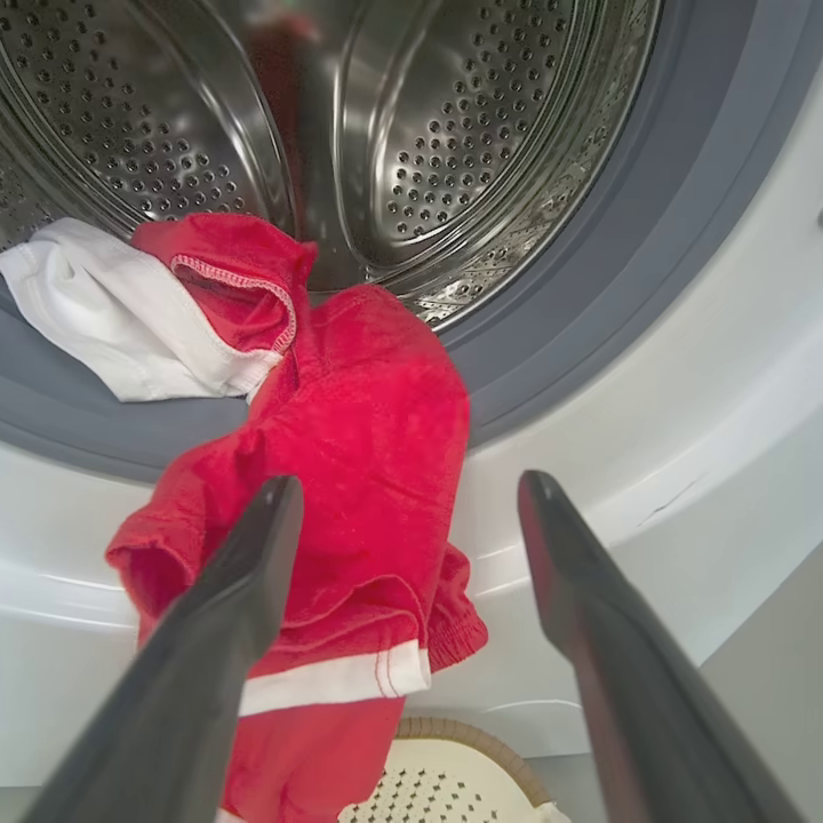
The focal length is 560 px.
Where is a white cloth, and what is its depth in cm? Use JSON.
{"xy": [105, 301], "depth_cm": 25.4}
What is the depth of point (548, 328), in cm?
22.0
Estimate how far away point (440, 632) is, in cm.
25.5
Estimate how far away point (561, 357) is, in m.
0.217
